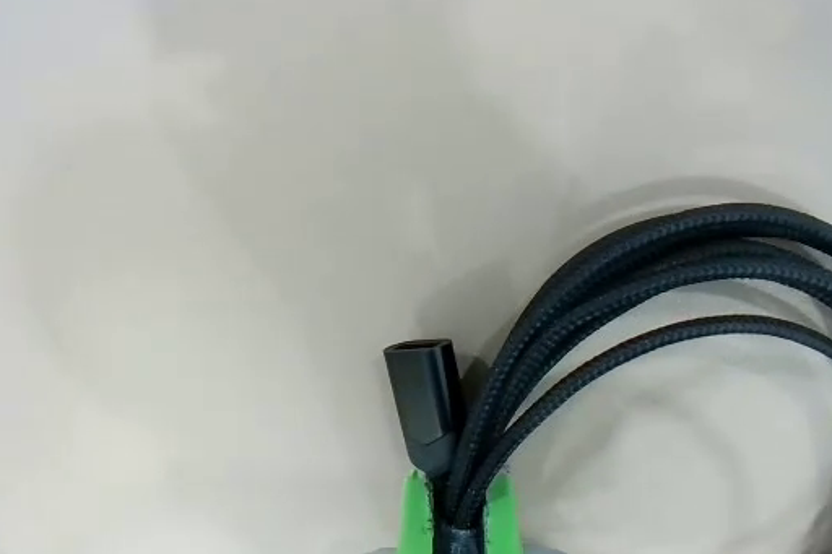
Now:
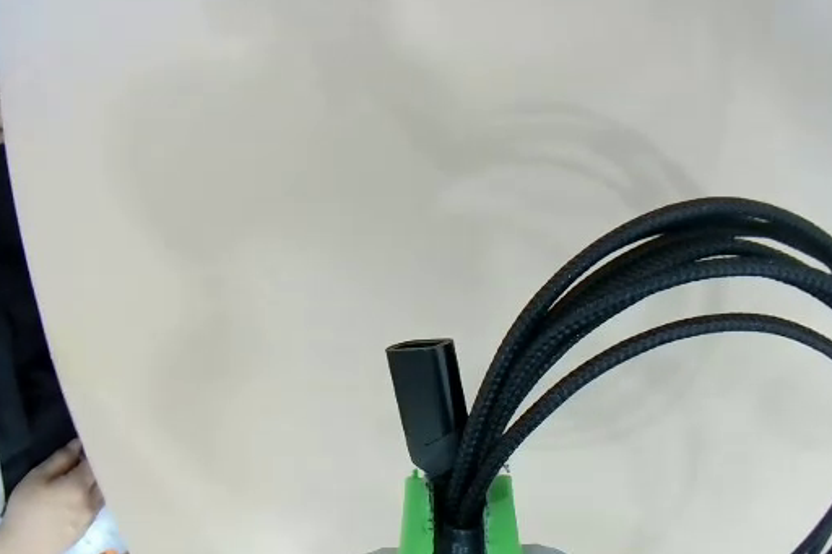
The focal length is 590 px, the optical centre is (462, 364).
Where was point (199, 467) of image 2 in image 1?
out of view
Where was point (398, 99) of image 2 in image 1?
[413, 97]
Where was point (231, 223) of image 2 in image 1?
[105, 261]
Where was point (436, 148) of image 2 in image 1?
[465, 198]
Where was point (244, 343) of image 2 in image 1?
[113, 444]
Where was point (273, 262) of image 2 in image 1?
[161, 337]
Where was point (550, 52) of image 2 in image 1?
[700, 72]
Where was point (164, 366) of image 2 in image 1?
[12, 442]
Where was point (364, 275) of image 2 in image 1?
[303, 389]
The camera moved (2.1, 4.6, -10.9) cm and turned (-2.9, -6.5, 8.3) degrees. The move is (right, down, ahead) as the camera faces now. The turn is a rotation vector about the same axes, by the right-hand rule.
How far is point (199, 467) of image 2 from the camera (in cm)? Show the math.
In image 1: out of view, so can't triangulate
Depth by eye ≈ 35.3 cm
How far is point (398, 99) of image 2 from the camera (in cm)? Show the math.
In image 1: (413, 97)
Lens distortion: too large to triangulate
Depth by eye ≈ 23.6 cm
